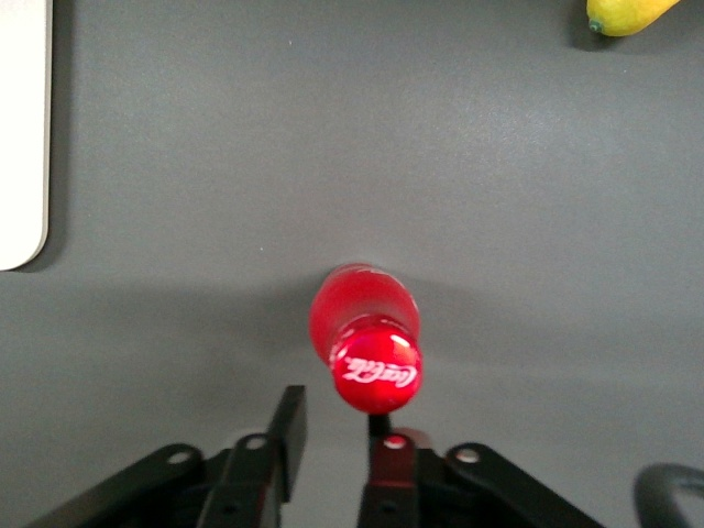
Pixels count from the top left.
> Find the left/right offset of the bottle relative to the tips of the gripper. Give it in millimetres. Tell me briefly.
Close to 13 millimeters to the right.
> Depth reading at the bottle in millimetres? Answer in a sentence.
It's 147 millimeters away.
